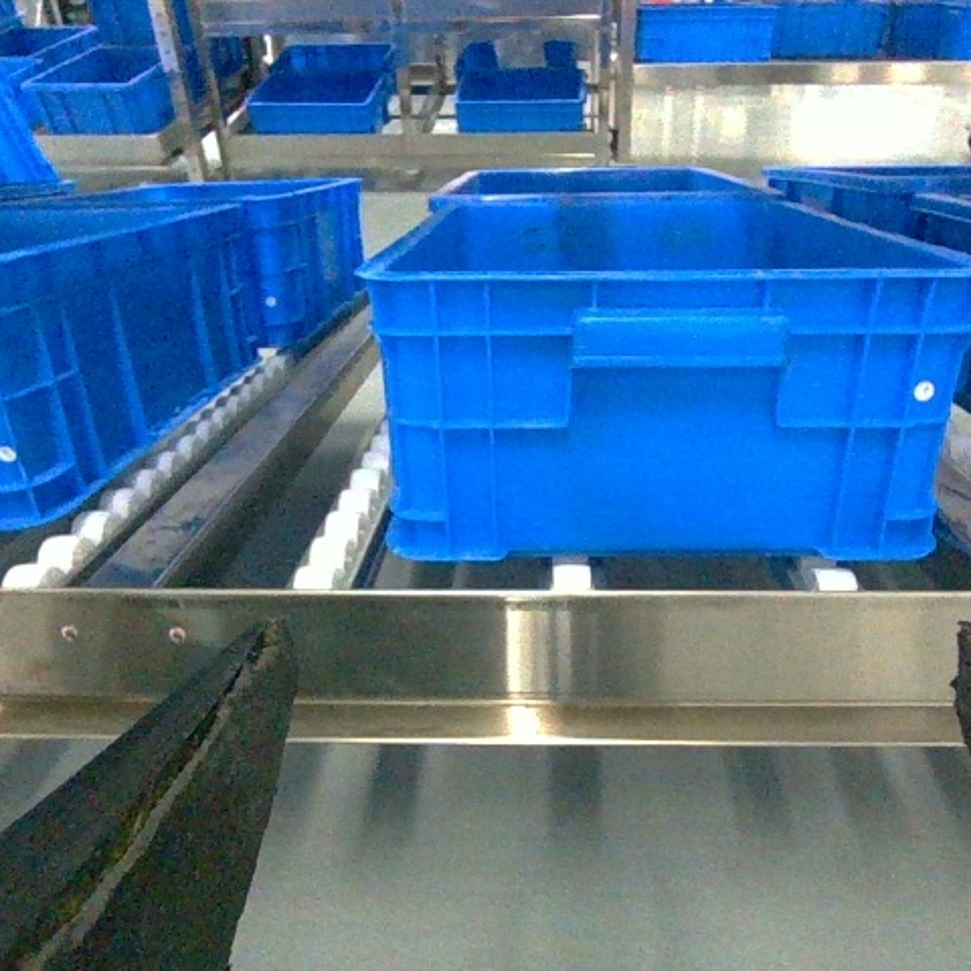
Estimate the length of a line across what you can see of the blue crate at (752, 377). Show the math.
Real size ≈ 29.7 cm
Edge pixels: (385, 377), (955, 377)
Size in the image = 955 - 385 = 570 px
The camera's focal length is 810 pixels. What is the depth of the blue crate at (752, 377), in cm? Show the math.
Distance from the camera = focal length × real size / size in the image = 810 × 29.7 / 570 = 42.2 cm
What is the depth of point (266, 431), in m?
0.642
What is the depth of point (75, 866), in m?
0.064
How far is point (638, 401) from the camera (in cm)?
41.9
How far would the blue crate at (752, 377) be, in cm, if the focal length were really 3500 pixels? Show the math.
Distance from the camera = focal length × real size / size in the image = 3500 × 29.7 / 570 = 182.4 cm
